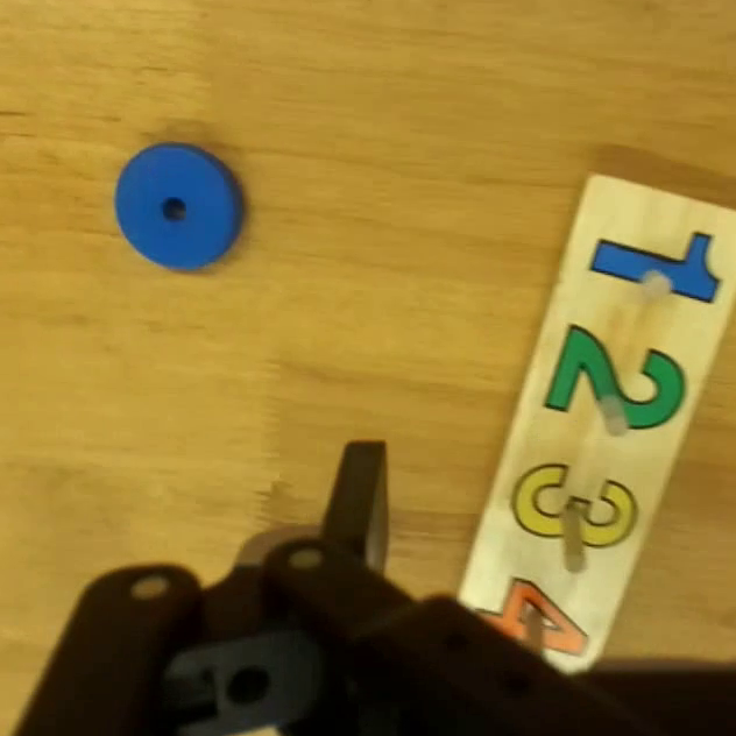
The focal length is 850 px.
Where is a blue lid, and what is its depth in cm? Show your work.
Pixel: (178, 200)
Edges: (115, 206), (242, 206)
Size in the image = 242 - 115 = 127 px
True size ≈ 3.9 cm
Distance from the camera = focal length · true size / size in the image = 850 · 3.9 / 127 = 26.1 cm
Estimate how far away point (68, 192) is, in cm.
27.0
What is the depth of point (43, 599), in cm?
31.6
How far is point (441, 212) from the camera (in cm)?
26.6
